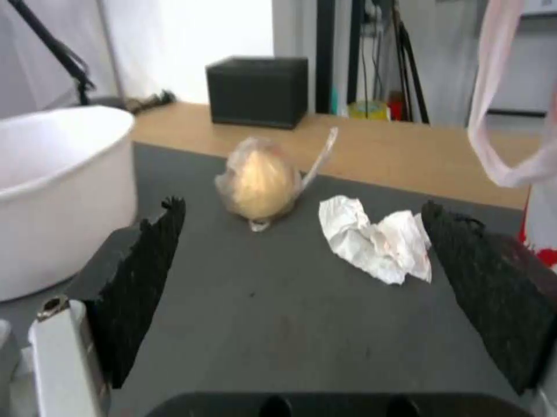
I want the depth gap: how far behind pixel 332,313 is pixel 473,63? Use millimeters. 2142mm
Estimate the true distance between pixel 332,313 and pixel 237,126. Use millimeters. 463mm
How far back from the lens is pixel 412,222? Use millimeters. 290mm
